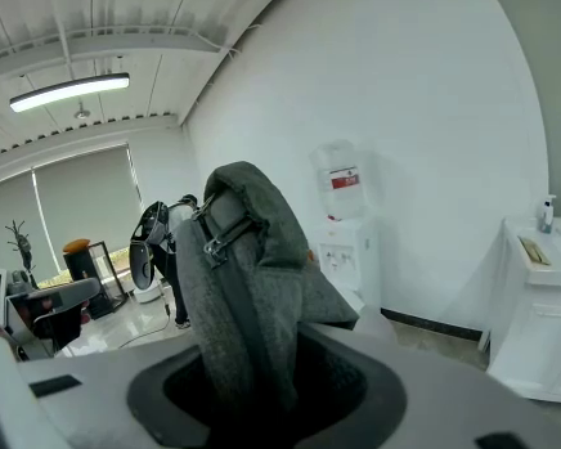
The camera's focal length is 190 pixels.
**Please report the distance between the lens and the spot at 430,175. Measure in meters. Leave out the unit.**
0.889

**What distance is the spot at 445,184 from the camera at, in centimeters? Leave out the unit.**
84.1

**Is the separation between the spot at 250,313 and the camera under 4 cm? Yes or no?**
no

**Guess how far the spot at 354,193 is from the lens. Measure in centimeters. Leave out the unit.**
106.0

